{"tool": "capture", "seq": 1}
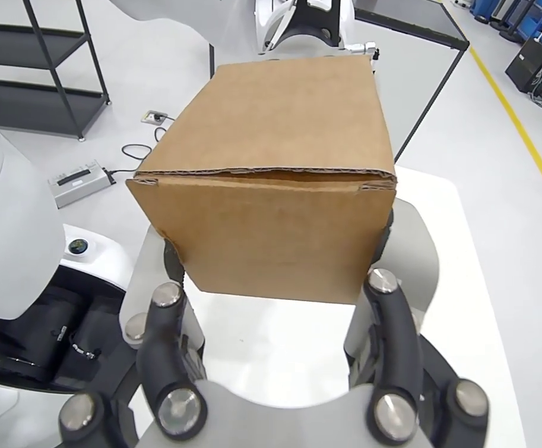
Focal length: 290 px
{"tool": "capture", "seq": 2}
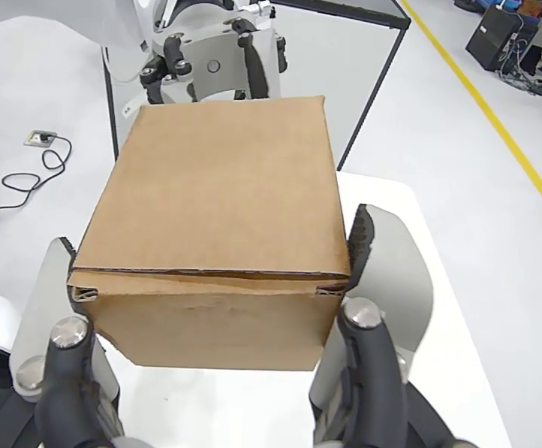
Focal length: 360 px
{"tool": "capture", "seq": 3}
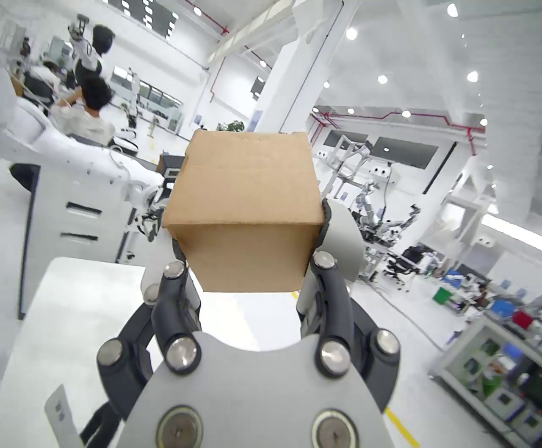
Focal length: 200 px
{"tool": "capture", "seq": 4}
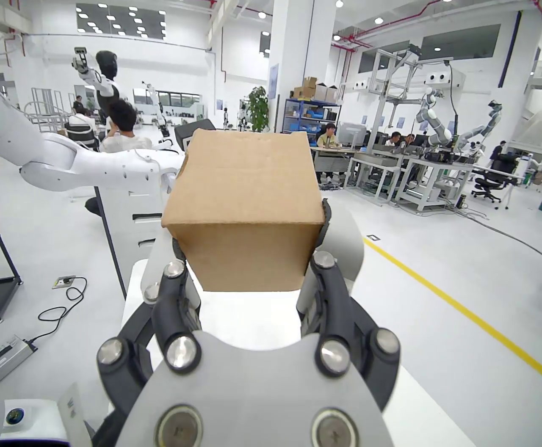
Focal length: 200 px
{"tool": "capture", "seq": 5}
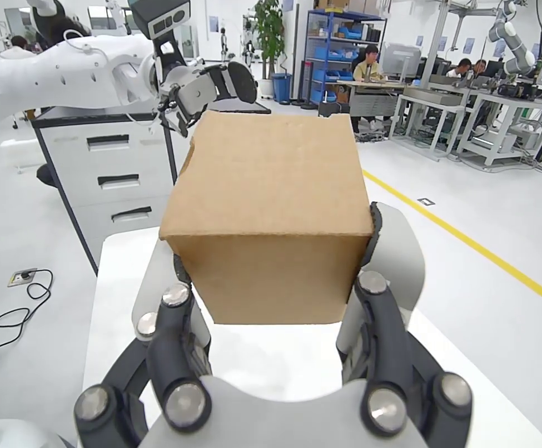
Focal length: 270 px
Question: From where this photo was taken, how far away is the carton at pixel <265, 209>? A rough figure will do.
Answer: Approx. 10 centimetres.

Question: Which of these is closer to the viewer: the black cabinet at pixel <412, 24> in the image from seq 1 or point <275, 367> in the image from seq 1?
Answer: Point <275, 367> in the image from seq 1.

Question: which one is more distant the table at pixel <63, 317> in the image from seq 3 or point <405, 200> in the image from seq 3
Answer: Point <405, 200> in the image from seq 3.

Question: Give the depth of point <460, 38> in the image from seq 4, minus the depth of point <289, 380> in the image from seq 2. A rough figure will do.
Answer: 345 centimetres.

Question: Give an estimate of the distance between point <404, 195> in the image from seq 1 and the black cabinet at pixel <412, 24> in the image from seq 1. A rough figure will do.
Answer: Approx. 50 centimetres.

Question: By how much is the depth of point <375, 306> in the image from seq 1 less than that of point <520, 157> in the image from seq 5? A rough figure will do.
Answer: 324 centimetres.

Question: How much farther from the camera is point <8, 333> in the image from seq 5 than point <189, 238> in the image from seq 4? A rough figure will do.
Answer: 105 centimetres.

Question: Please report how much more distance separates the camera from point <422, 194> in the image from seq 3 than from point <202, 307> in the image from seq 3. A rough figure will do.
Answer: Approx. 535 centimetres.

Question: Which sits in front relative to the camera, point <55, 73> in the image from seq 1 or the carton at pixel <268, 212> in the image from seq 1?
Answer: The carton at pixel <268, 212> in the image from seq 1.

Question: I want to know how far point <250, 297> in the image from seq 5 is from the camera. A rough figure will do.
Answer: Approx. 13 centimetres.

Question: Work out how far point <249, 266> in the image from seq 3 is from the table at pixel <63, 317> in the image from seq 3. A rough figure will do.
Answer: Approx. 59 centimetres.

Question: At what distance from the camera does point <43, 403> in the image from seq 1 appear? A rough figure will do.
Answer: Approx. 64 centimetres.

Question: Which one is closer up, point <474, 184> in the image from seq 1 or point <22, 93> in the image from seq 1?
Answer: Point <22, 93> in the image from seq 1.

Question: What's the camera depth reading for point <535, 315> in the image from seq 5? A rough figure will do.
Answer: Approx. 130 centimetres.

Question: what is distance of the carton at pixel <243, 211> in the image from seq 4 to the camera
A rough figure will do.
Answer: Approx. 10 centimetres.

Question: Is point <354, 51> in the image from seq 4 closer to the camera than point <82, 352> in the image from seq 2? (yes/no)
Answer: No.

